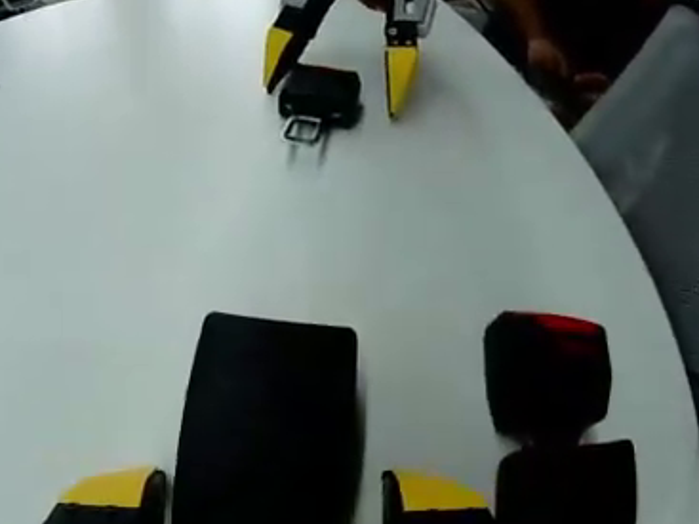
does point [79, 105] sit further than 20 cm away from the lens Yes
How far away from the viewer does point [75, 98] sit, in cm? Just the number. 24.8
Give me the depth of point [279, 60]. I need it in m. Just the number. 0.255
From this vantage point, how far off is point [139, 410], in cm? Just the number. 12.4
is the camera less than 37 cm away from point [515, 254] Yes
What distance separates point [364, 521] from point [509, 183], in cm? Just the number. 21.1
